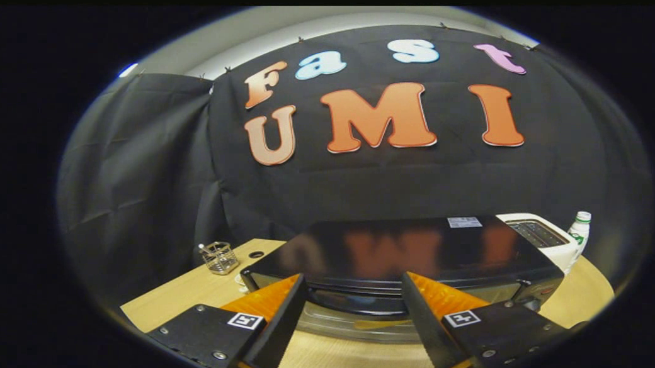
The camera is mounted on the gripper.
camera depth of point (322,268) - 20.8 centimetres
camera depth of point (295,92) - 74.4 centimetres
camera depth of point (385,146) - 63.9 centimetres
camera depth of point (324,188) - 75.7 centimetres
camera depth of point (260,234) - 94.1 centimetres
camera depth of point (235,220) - 94.8 centimetres
